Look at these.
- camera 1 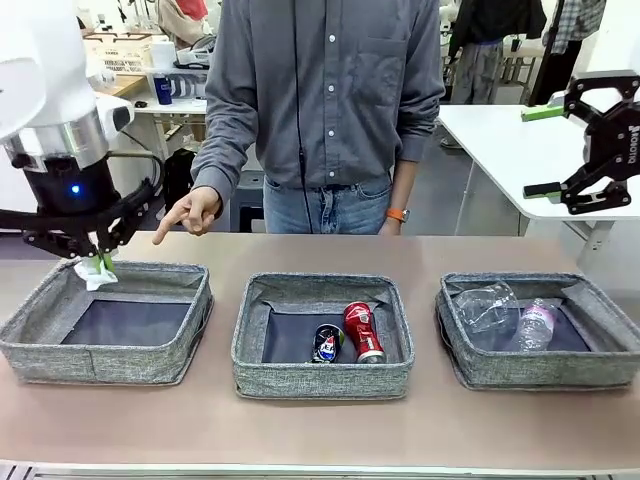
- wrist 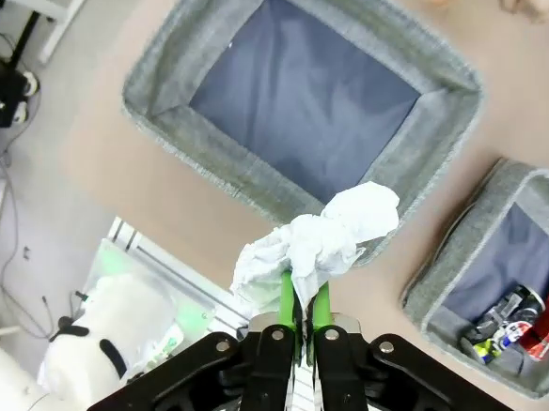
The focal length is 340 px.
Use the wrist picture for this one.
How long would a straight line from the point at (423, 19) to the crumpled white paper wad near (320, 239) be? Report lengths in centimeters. 33.1 centimeters
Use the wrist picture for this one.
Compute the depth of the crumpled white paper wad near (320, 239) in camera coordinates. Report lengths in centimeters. 13.5 centimeters
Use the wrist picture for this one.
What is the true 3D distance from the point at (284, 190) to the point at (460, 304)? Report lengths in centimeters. 26.2 centimeters
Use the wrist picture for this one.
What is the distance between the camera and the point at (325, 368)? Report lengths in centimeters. 8.9 centimeters
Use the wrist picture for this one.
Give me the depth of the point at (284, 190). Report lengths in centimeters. 36.3 centimeters
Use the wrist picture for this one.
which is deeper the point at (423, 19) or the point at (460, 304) the point at (460, 304)
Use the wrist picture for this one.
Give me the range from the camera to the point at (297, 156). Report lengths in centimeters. 36.3 centimeters
